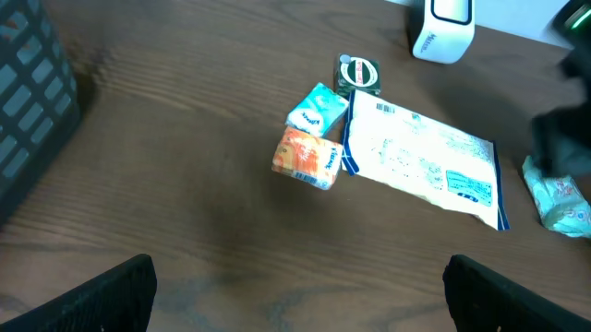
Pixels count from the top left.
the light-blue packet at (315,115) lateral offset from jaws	2.1 cm to the right
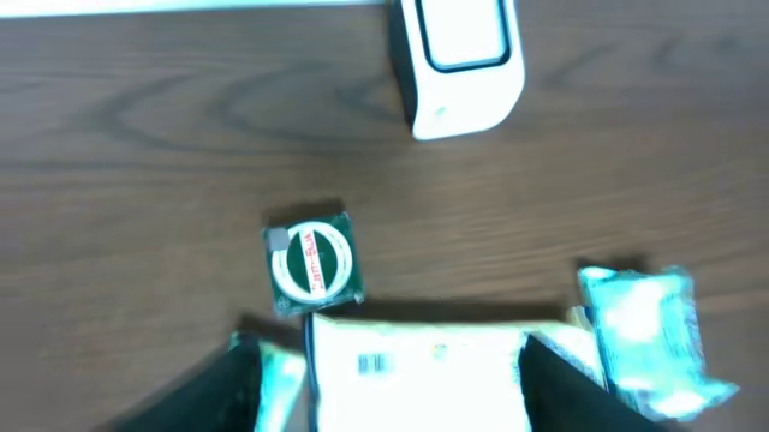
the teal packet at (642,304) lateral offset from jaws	19.7 cm to the right
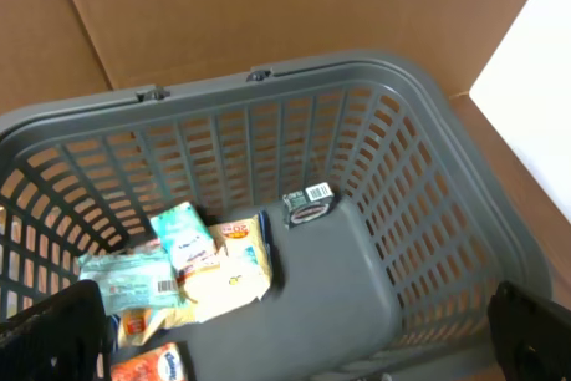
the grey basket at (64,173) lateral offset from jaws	22.9 cm to the left
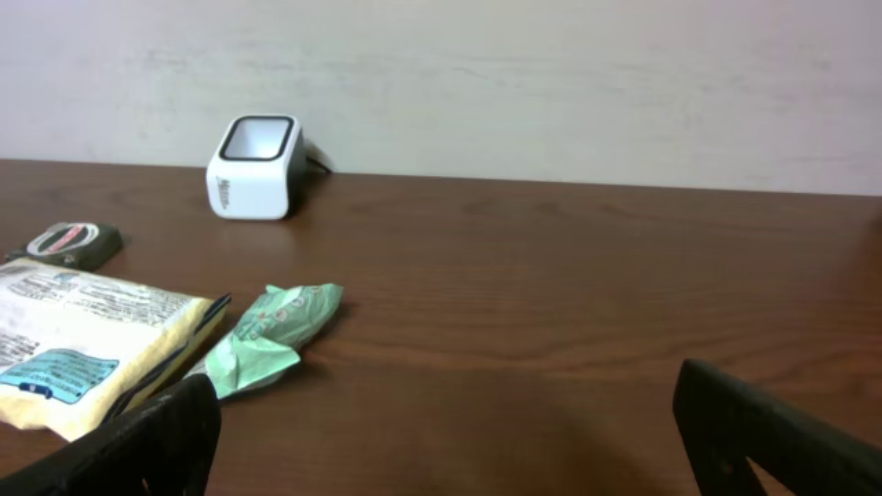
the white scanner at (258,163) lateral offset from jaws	19.0 cm to the left
